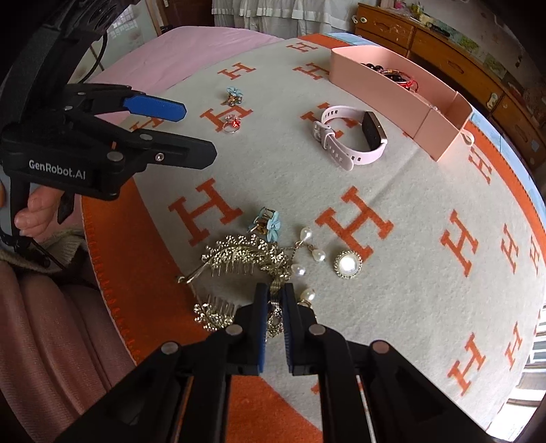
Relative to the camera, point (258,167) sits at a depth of 16.4 cm.
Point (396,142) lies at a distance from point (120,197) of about 28.3 cm.
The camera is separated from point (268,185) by 15.7 cm.
